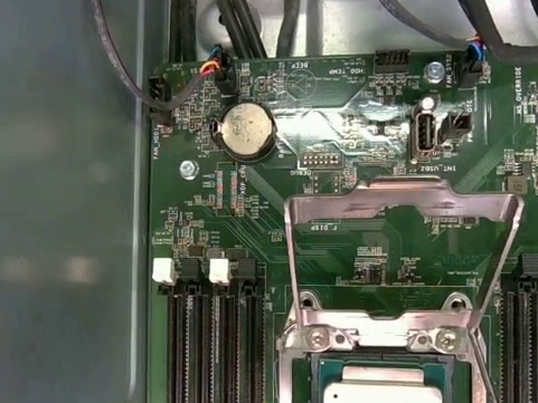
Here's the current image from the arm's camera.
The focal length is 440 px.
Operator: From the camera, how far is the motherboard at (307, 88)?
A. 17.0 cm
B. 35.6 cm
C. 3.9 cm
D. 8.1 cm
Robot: A
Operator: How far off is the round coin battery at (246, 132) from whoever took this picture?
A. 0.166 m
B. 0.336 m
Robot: A
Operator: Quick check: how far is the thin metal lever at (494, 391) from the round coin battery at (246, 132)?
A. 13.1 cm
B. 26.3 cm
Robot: A
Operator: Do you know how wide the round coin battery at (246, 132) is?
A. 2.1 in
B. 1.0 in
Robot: B
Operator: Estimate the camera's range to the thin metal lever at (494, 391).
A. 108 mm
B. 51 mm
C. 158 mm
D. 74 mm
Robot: C
